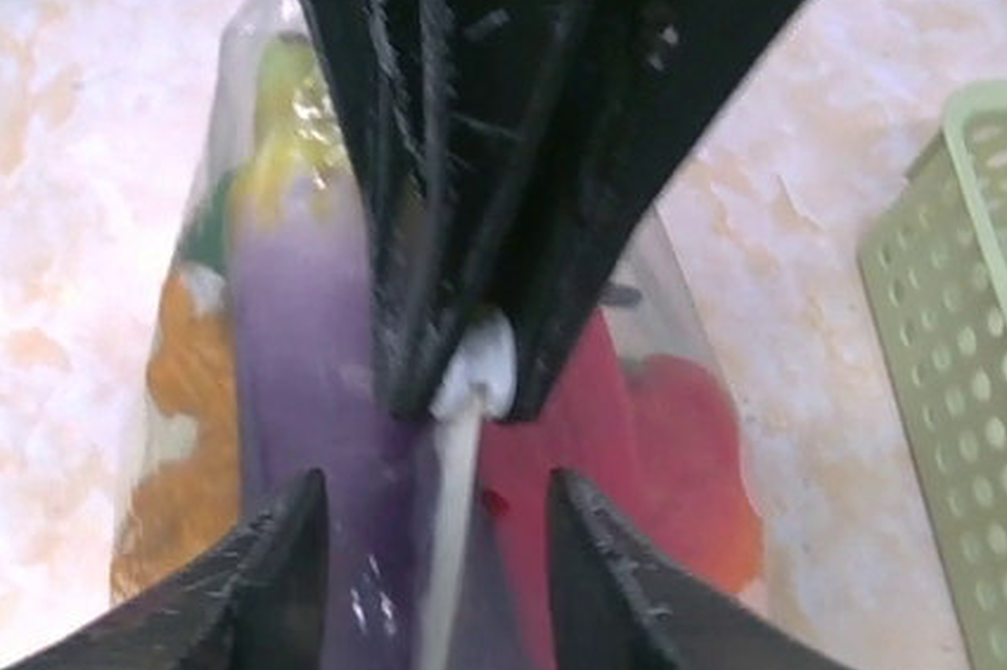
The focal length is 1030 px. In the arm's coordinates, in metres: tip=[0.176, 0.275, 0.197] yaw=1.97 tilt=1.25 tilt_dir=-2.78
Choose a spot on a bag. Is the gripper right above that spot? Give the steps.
Bag: pixel (266, 415)
Spot straight below the gripper: (437, 493)
Error right in the picture ≈ -0.026 m
Error up in the picture ≈ 0.014 m
Picture right, in the arm's axes = (cos(yaw), sin(yaw)) = (cos(1.97), sin(1.97)) = (-0.389, 0.921)
Picture up, in the arm's axes = (-sin(yaw), cos(yaw)) = (-0.921, -0.389)
Move = error right × picture right + error up × picture up = -0.026 × (-0.389, 0.921) + 0.014 × (-0.921, -0.389) = (-0.003, -0.029) m
Goal = tip + move = (0.176, 0.275) + (-0.003, -0.029) = (0.173, 0.246) m
Length of the move = √((-0.003)² + (-0.029)²) = 0.029 m
Lined up (within 0.02 m)? 0.029 ≥ 0.02, so no
